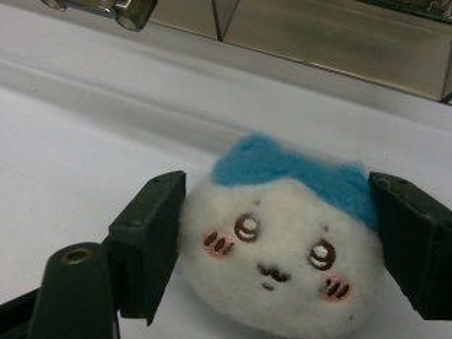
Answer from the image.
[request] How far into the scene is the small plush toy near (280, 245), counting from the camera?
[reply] It's roughly 70 millimeters from the lens.
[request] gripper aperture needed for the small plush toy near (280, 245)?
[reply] Roughly 52 millimeters.
